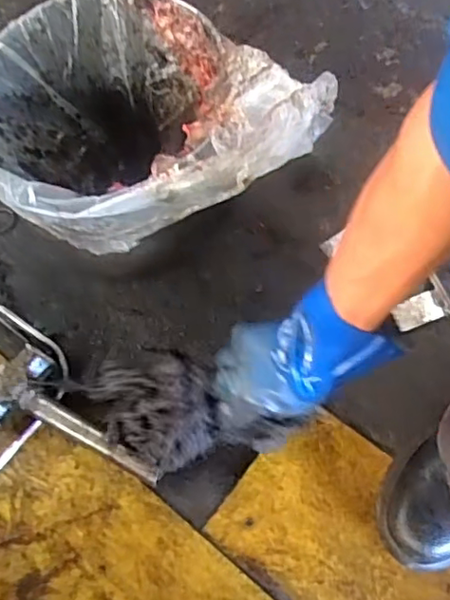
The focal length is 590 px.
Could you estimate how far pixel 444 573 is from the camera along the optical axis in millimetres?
557

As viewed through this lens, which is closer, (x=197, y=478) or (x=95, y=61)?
(x=197, y=478)

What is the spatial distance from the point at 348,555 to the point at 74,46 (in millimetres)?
640

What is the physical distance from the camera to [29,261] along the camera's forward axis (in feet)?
2.506

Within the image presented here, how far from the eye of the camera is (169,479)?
62.7cm

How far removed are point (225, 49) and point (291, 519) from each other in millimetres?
497

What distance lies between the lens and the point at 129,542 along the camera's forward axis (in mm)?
604

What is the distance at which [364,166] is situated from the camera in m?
0.765

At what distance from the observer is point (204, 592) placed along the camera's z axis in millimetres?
578

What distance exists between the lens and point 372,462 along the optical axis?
60.4cm

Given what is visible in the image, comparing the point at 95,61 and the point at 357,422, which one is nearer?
the point at 357,422

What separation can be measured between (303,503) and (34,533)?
0.274 m

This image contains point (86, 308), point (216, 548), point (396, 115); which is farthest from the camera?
point (396, 115)

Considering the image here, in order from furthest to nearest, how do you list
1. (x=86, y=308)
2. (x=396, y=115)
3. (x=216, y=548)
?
(x=396, y=115), (x=86, y=308), (x=216, y=548)

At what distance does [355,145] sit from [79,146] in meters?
0.365

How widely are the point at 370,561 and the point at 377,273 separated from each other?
0.305 m

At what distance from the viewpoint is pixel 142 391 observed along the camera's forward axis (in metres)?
0.607

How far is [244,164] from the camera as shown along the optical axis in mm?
562

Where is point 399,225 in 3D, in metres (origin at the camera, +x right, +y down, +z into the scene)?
(0.118, -0.050, 0.390)

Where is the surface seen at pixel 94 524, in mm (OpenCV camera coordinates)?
(-130, 227, 615)

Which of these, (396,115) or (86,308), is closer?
(86,308)

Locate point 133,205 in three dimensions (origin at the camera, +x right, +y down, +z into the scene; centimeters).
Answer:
(-8.5, -9.0, 56.6)

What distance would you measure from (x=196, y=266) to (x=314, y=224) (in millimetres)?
160
